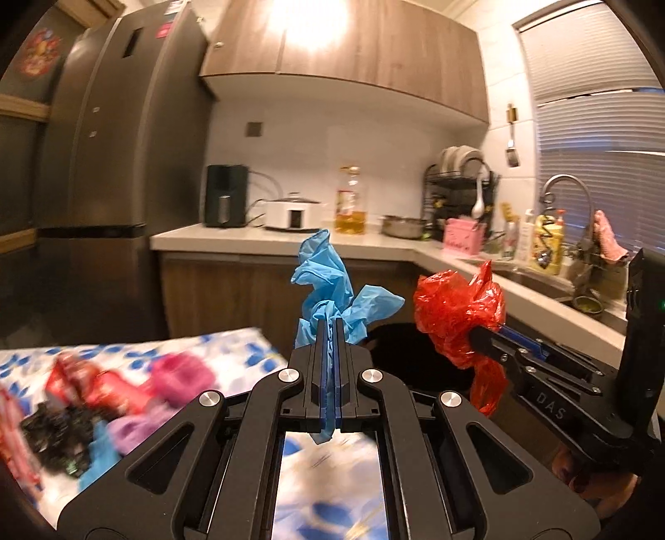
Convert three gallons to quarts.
Three gallons is 12 quarts.

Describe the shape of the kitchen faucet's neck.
The faucet's neck is a curved arch, like an upside-down U.

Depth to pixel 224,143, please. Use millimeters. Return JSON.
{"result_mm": 1208}

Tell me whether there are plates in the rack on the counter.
Yes, there are white plates standing in the black rack.

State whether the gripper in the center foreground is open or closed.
Closed on a blue plastic bag.

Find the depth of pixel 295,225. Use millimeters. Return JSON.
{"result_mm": 1059}

